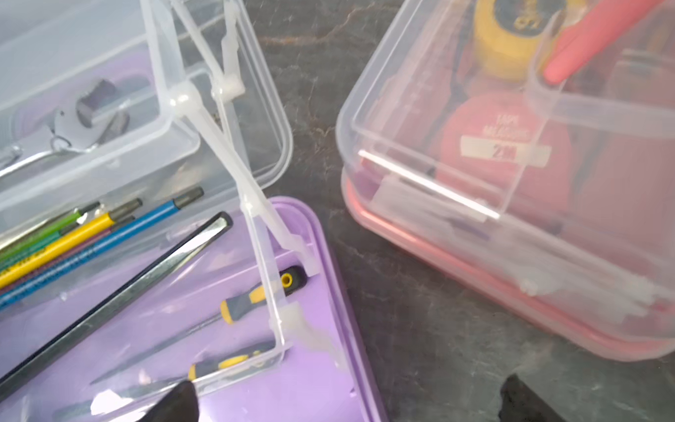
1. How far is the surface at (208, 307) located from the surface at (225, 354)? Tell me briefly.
Just about 3.5 cm.
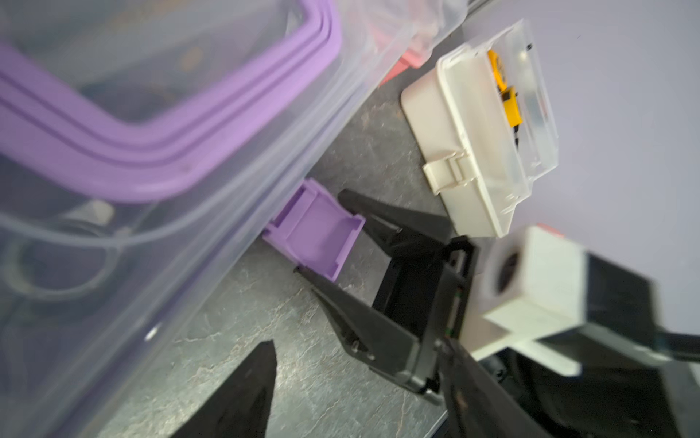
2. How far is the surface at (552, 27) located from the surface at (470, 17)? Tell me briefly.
Just about 18.8 cm.
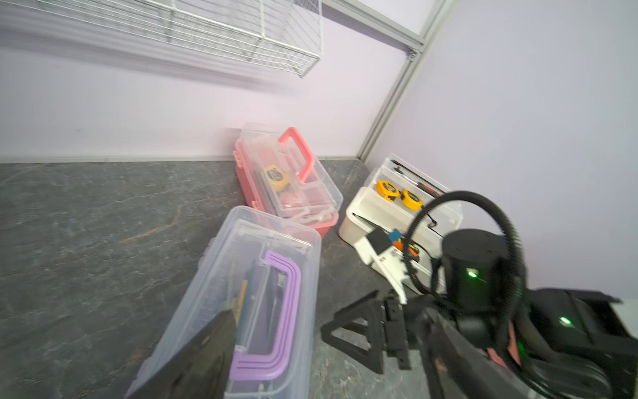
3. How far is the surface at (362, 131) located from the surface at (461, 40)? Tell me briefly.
Just about 37.0 cm.
